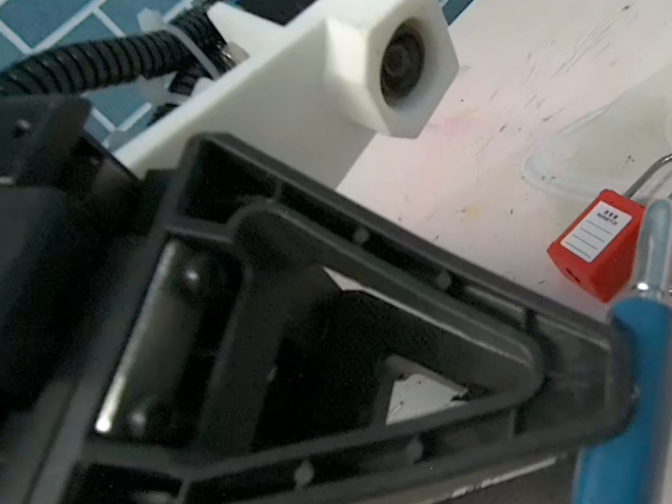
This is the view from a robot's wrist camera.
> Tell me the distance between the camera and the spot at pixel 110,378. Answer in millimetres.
around 101 mm
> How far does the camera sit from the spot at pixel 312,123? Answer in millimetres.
around 169 mm
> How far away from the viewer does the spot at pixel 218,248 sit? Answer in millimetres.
around 111 mm
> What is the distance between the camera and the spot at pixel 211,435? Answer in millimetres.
around 104 mm
